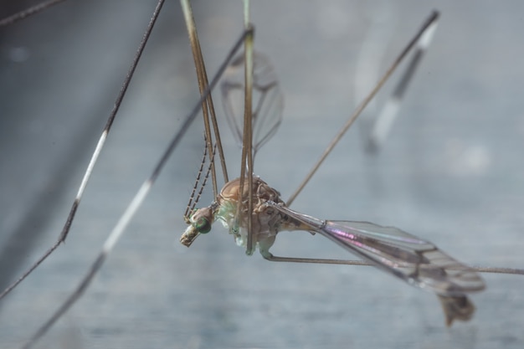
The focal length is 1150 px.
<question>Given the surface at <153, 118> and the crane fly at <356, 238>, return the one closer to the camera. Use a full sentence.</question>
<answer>Of the crane fly at <356, 238> and the surface at <153, 118>, the one nearer the lens is the crane fly at <356, 238>.</answer>
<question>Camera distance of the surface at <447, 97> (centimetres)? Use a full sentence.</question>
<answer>Measured from the camera, the surface at <447, 97> is 8 centimetres away.</answer>
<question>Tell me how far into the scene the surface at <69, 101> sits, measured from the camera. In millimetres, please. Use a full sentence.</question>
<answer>Measured from the camera, the surface at <69, 101> is 78 millimetres away.</answer>
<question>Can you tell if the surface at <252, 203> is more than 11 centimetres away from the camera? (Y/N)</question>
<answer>N</answer>
